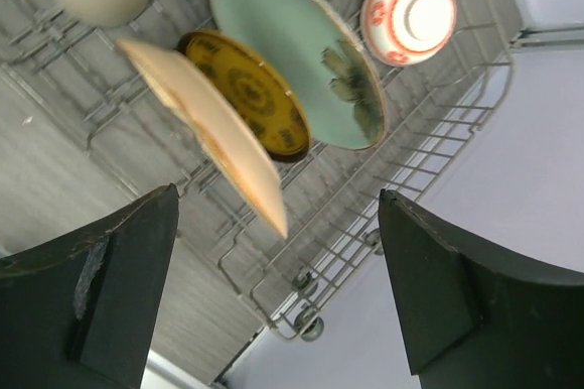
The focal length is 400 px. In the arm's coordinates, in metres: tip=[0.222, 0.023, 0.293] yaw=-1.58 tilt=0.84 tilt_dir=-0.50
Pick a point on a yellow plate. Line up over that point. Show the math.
Yellow plate: pixel (253, 87)
Where the gripper would land: (152, 126)
Gap right in the picture ≈ 0.076 m
Gap up in the picture ≈ 0.040 m
Picture right, in the arm's axes = (cos(yaw), sin(yaw)) = (cos(-1.58), sin(-1.58)) = (-0.009, -1.000)
Picture up, in the arm's axes = (-sin(yaw), cos(yaw)) = (1.000, -0.009)
Move = gap right × picture right + gap up × picture up = 0.076 × (-0.009, -1.000) + 0.040 × (1.000, -0.009) = (0.039, -0.076) m
Target = tip + move = (0.222, 0.023) + (0.039, -0.076) = (0.261, -0.053) m
Distance to move = √(0.039² + (-0.076)²) = 0.085 m
Lined up before the move (within 0.02 m)? 0.085 ≥ 0.02, so no
